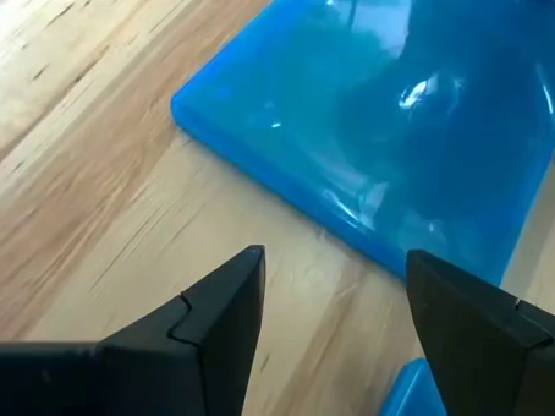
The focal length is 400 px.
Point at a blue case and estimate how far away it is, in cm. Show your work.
Pixel: (383, 98)
Opposite edges: (269, 6), (540, 178)
Span in the image = sqrt((540 - 269)^2 + (178 - 6)^2) = 321 px
True span: about 13.4 cm
Depth = focal length * true span / span in the image = 400 * 13.4 / 321 = 16.7 cm
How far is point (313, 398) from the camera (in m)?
0.119
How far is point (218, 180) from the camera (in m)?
0.139
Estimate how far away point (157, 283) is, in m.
0.123
